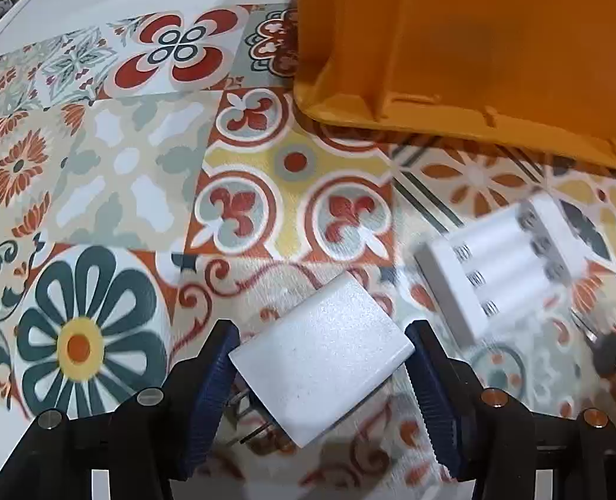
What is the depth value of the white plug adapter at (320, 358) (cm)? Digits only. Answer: 10.2
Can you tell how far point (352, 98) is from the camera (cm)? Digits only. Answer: 16.5
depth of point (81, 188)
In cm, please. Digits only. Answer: 17.0
